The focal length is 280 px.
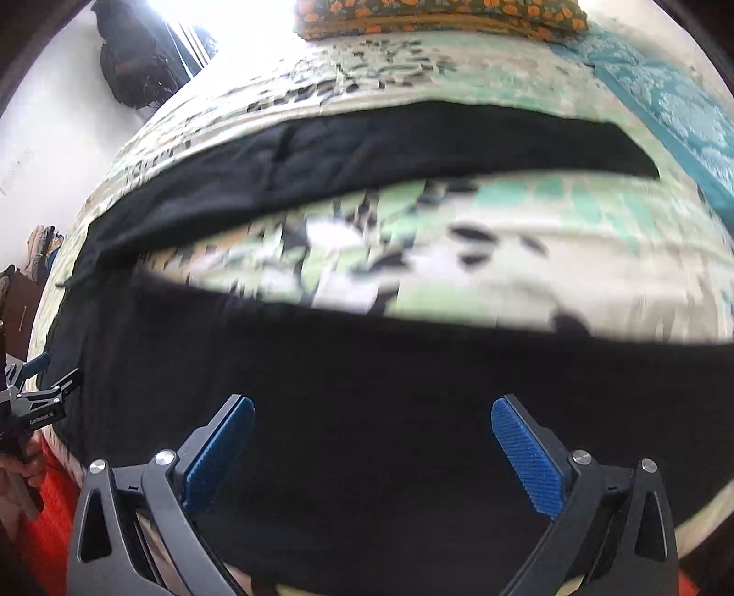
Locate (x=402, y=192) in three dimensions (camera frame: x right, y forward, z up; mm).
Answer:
(26, 218, 101)

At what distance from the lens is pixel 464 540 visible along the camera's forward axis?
0.10 metres

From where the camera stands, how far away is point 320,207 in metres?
0.23

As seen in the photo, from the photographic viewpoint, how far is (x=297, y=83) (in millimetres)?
385

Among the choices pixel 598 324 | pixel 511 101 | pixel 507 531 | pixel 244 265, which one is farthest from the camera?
pixel 511 101

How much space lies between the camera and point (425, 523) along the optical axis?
11.3cm

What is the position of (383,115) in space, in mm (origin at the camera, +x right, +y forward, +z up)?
(15, 283, 244)

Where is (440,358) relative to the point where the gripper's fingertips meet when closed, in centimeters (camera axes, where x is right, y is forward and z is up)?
(3.7, 2.3, 1.2)

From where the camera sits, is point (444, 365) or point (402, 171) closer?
point (444, 365)

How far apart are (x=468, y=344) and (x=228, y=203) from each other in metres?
0.25

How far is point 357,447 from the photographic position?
13.6 centimetres

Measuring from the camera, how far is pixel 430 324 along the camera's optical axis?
0.534ft

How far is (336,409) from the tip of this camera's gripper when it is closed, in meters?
0.03

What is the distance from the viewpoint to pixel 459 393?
0.14 m

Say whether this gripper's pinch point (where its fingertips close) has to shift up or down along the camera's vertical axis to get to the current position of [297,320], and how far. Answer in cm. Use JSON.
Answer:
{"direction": "up", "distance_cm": 3.3}

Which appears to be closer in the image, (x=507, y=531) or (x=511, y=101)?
(x=507, y=531)

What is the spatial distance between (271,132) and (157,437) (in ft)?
1.19

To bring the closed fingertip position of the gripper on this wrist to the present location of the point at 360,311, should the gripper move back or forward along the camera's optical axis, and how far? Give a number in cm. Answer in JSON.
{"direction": "forward", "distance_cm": 4.4}

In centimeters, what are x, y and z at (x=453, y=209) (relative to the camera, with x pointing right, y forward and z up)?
(6.4, 20.2, 8.2)

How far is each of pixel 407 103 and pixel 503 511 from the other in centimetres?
42.5

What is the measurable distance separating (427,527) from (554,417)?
0.299ft

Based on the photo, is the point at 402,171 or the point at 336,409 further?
the point at 402,171

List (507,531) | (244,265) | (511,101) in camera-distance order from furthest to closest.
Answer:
(511,101) > (244,265) > (507,531)

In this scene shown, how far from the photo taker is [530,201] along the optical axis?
19.5 centimetres

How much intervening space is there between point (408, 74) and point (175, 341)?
1.719 ft

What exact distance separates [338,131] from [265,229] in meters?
0.16

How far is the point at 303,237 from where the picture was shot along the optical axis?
21.1cm
